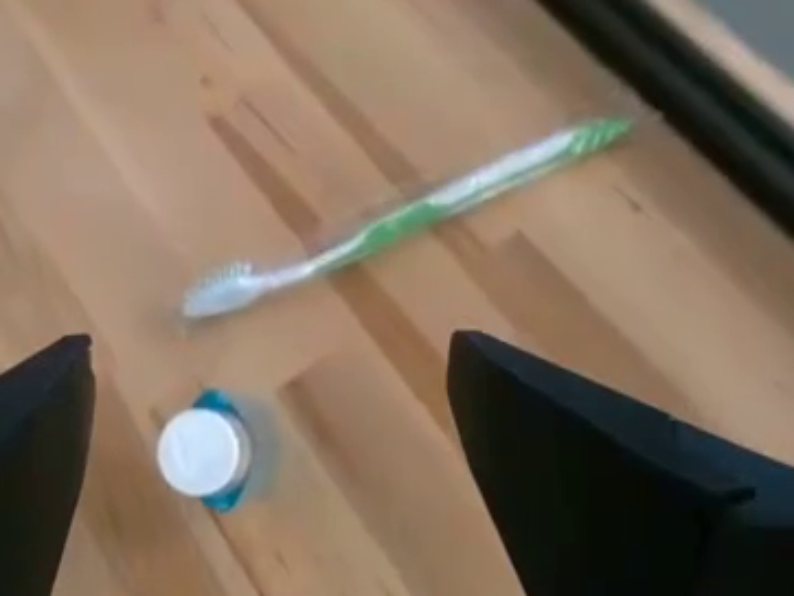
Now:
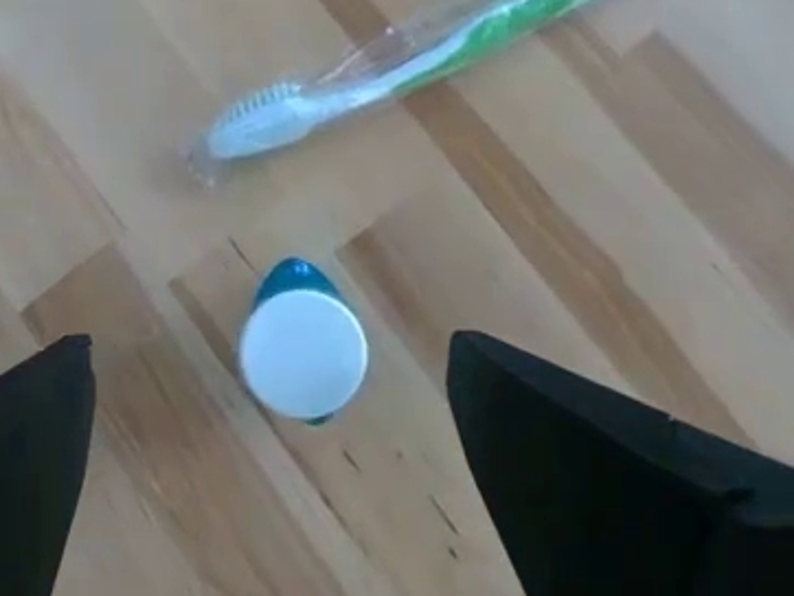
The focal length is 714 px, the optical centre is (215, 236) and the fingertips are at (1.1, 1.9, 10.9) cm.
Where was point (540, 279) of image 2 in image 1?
[430, 418]
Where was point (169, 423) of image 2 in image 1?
[142, 523]
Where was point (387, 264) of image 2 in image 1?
[313, 401]
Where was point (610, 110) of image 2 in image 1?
[484, 289]
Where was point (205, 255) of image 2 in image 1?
[176, 389]
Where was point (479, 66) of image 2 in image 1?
[383, 254]
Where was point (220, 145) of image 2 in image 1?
[190, 307]
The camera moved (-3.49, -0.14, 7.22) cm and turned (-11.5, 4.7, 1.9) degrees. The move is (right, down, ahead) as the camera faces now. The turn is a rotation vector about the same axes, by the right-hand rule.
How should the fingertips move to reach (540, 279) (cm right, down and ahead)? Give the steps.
In image 1: (430, 418)
Lens distortion: small
With the camera's turn undone = (430, 418) rotated by (11.5, -4.7, -1.9) degrees = (365, 263)
Shift in x = 365 - 540 = -175 px
Pixels from centre = 365 - 215 = 150 px
Depth = (focal length · move right - pixels from centre · move ahead) / shift = (714 · (-3.49) - 150 · 7.22) / (-175) = (-2491.86 - 1083) / (-175) = -3574.86 / (-175) = 20.4 cm
Right of the camera = (x - centre x) · depth / focal length = (540 - 215) · 20.4 / 714 = 9.3 cm
Down from the camera = (y - centre y) · depth / focal length = (279 - 236) · 20.4 / 714 = 1.2 cm
From the fingertips = (right, down, depth) - fingertips = (9.3, 1.2, 20.4) - (1.1, 1.9, 10.9) = (8.2, -0.7, 9.5) cm
Between the fingers? no
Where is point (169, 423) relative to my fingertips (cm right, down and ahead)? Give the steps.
In image 1: (142, 523)
Lens distortion: small
With the camera's turn undone = (142, 523) rotated by (11.5, -4.7, -1.9) degrees = (95, 372)
Shift in x = 95 - 169 = -74 px
Pixels from centre = 95 - 215 = -120 px
Depth = (focal length · move right - pixels from centre · move ahead) / shift = (714 · (-3.49) - (-120) · 7.22) / (-74) = (-2491.86 - (-866.4)) / (-74) = -1625.46 / (-74) = 22.0 cm
Right of the camera = (x - centre x) · depth / focal length = (169 - 215) · 22.0 / 714 = -1.4 cm
Down from the camera = (y - centre y) · depth / focal length = (423 - 236) · 22.0 / 714 = 5.8 cm
From the fingertips = (right, down, depth) - fingertips = (-1.4, 5.8, 22.0) - (1.1, 1.9, 10.9) = (-2.5, 3.9, 11.1) cm
Between the fingers? no
